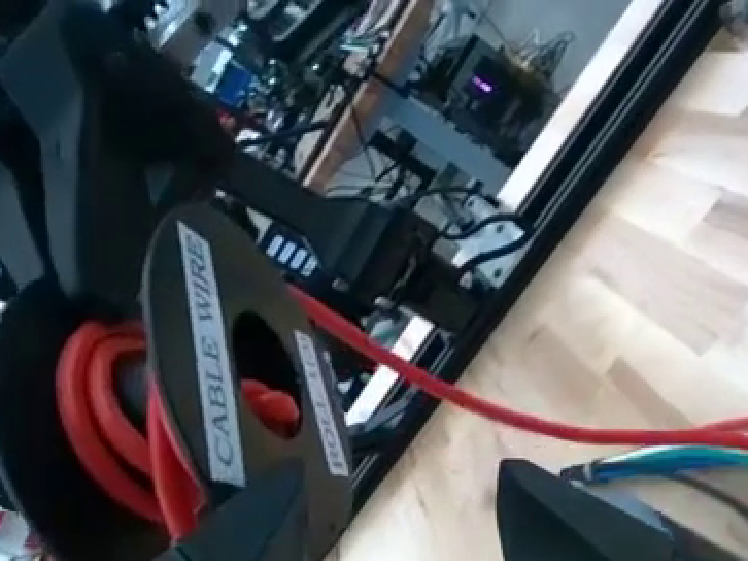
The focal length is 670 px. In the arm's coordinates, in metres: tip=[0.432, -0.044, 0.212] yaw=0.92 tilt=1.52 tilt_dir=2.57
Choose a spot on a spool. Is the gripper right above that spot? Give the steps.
Spool: at (186, 392)
Going straight down, the gripper lands at: (409, 478)
Offset right in the picture ≈ -0.004 m
Offset up in the picture ≈ -0.001 m
Picture right, in the arm's axes = (cos(yaw), sin(yaw)) = (cos(0.92), sin(0.92)) = (0.606, 0.796)
Picture up, in the arm's axes = (-sin(yaw), cos(yaw)) = (-0.796, 0.606)
Move = offset right · picture right + offset up · picture up = -0.004 · (0.606, 0.796) + (-0.001) · (-0.796, 0.606) = (-0.002, -0.004) m
Target = tip + move = (0.432, -0.044) + (-0.002, -0.004) = (0.430, -0.048) m
Length of the move = √((-0.002)² + (-0.004)²) = 0.004 m
Lined up (within 0.02 m)? 0.004 < 0.02, so yes
